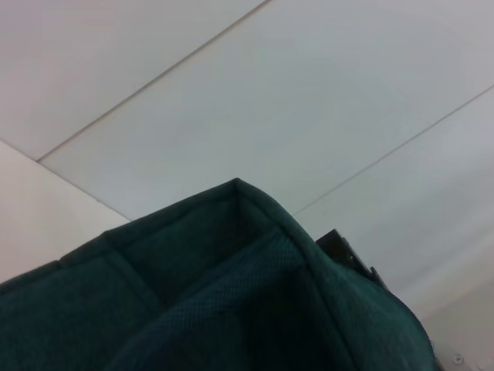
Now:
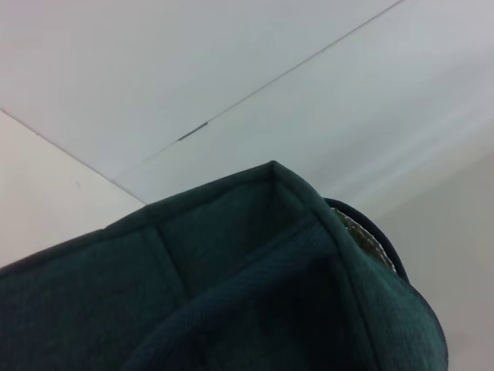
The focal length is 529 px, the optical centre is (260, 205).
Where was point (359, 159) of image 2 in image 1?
[426, 243]
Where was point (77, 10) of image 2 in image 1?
[190, 157]
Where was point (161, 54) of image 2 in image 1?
[247, 177]
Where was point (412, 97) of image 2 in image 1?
[469, 188]
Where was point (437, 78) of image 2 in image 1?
[491, 171]
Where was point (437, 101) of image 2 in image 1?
out of view
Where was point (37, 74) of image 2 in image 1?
[161, 199]
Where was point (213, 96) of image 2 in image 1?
[288, 202]
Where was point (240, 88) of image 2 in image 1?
[310, 195]
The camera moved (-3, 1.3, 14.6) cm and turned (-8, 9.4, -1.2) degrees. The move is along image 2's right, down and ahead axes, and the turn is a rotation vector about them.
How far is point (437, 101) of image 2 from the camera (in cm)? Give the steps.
In image 1: out of view, so can't triangulate
Depth by eye ≈ 99.1 cm
